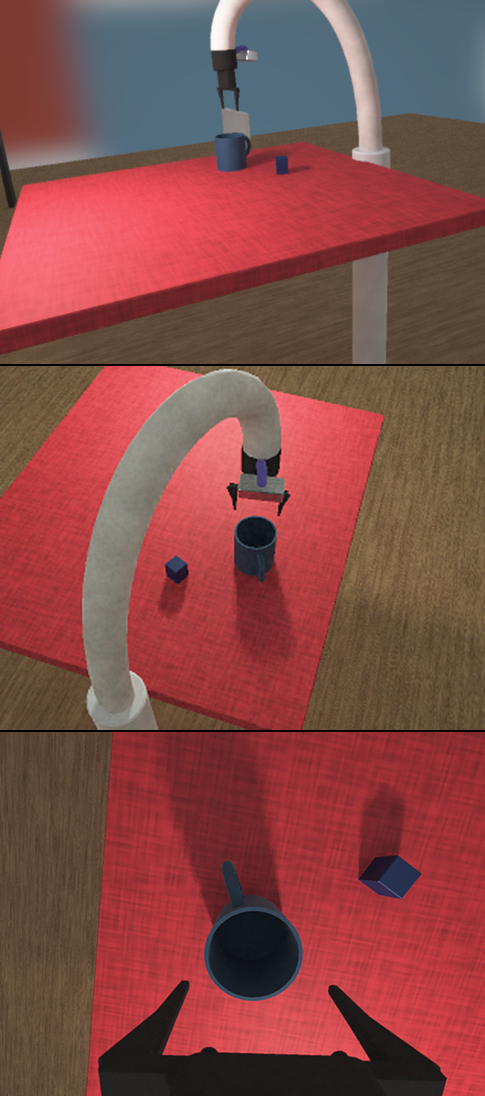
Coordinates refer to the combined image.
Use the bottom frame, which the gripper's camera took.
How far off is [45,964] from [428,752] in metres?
1.481

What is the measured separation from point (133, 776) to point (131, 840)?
5.9 centimetres

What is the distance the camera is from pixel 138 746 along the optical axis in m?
0.223

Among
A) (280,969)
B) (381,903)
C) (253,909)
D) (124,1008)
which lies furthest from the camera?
(124,1008)

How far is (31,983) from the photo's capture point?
3.751ft

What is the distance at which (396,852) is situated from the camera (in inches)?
9.47

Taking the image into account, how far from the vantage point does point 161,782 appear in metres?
0.228

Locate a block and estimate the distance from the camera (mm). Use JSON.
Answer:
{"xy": [390, 876], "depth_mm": 209}

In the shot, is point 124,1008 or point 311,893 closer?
point 311,893

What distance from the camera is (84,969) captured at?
113.0 cm

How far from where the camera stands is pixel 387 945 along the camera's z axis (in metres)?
0.259

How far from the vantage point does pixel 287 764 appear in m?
0.225

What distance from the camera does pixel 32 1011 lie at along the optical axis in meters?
1.171

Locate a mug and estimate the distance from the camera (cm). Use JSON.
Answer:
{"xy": [251, 945], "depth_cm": 25.5}

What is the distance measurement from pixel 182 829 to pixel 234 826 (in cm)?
5.2

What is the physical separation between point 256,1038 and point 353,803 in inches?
10.81

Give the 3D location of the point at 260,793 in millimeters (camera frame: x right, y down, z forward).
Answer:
(18, -116, 230)

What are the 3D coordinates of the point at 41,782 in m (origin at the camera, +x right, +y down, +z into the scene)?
(-0.827, -0.539, 0.978)

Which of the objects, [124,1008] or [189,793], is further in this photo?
[124,1008]
